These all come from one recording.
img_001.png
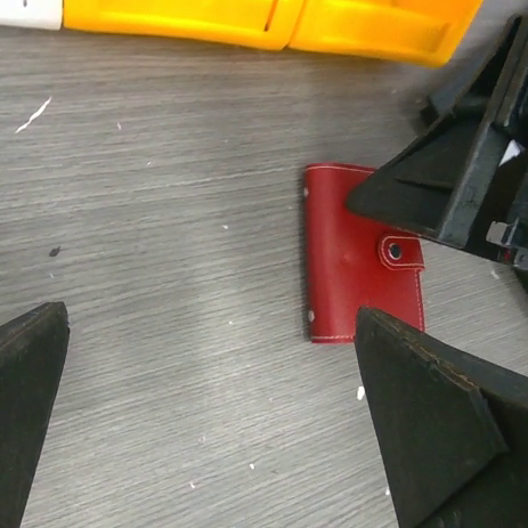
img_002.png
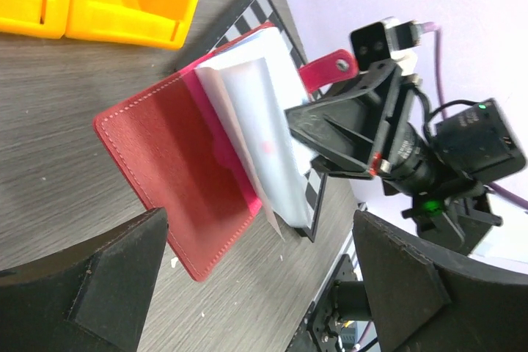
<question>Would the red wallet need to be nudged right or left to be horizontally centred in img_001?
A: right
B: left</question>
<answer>B</answer>
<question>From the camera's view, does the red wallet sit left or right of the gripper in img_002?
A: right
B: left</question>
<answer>B</answer>
